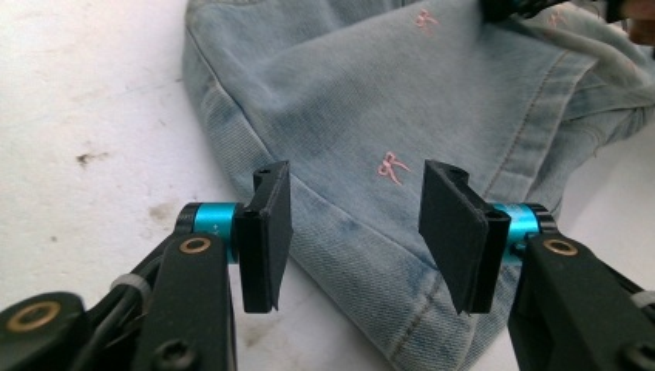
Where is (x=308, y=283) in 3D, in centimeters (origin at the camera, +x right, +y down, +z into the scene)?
(-0.7, 3.7, 12.8)

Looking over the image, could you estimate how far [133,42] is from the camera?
0.228 metres

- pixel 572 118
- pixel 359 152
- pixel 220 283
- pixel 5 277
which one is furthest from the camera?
pixel 572 118

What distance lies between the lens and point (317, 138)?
0.173 meters

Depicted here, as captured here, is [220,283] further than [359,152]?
No

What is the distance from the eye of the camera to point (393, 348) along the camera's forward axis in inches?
4.07

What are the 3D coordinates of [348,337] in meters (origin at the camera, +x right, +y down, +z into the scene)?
(0.008, 0.057, 0.125)

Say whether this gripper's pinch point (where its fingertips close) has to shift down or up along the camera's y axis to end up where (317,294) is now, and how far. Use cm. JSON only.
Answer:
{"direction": "down", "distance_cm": 3.4}

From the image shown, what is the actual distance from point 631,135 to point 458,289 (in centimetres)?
25.0

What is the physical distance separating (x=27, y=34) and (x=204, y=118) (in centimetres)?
14.5

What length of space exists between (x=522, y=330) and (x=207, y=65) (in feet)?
0.619

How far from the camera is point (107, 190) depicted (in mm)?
152

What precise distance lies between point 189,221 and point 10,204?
0.119 meters

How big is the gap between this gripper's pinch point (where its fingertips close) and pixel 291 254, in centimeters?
3.7

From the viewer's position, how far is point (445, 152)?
18.8 centimetres

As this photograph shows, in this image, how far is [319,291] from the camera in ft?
0.417

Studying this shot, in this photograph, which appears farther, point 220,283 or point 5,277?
point 5,277

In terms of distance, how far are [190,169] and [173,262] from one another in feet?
0.363

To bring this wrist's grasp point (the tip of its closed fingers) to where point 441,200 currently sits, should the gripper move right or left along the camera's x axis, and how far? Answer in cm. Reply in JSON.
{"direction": "right", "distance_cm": 2.2}

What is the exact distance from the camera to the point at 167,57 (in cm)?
22.2

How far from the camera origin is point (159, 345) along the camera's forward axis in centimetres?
4.7

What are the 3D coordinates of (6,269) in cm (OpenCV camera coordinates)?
(-12.0, 3.1, 12.4)

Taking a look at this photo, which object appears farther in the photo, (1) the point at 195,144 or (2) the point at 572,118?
(2) the point at 572,118

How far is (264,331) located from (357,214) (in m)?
0.061

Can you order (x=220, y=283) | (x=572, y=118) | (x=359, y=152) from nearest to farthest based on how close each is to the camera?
1. (x=220, y=283)
2. (x=359, y=152)
3. (x=572, y=118)

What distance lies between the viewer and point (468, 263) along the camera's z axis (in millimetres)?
80

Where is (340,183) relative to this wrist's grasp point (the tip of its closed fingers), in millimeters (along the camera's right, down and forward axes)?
(-3, -9, 50)
